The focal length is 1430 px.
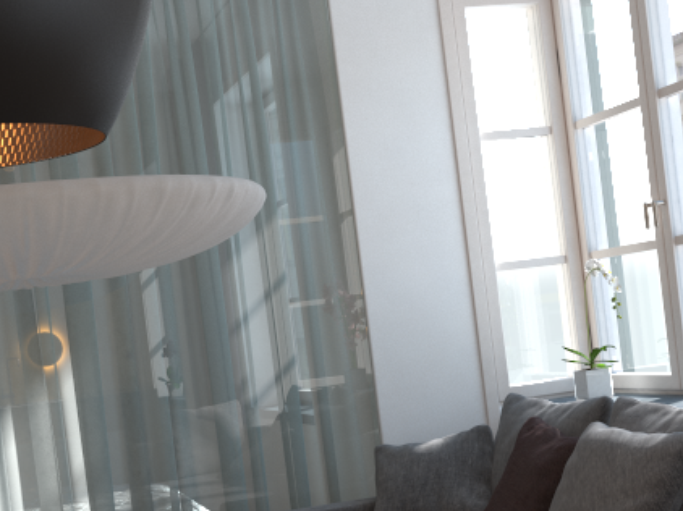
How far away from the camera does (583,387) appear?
5438mm

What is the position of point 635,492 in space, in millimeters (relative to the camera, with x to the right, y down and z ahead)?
(800, 646, 3864)

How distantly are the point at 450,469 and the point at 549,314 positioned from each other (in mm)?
28768

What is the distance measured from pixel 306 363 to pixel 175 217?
1.92 meters

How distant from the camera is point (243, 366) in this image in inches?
216

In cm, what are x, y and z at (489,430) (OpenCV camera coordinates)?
(54, 64, 518)

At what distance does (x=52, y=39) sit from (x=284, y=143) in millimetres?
4477

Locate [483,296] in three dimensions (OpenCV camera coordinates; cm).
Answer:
(57, 17, 576)

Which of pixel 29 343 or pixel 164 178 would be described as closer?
pixel 164 178

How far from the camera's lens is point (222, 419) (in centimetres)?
544

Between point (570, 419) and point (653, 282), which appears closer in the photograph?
point (570, 419)

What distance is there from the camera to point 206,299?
5461mm

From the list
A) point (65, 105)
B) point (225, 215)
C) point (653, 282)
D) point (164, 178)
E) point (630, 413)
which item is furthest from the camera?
point (653, 282)

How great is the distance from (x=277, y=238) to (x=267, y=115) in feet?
1.56

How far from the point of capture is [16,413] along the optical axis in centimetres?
523

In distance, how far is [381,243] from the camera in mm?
5674

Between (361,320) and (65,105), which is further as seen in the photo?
(361,320)

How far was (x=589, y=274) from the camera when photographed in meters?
5.84

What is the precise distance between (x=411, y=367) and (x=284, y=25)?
1.43m

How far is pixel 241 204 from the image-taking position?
3.96m

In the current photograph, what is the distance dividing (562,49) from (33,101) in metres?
4.94

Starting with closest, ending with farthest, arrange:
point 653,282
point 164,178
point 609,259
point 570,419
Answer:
1. point 164,178
2. point 570,419
3. point 653,282
4. point 609,259

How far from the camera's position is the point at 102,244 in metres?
3.69
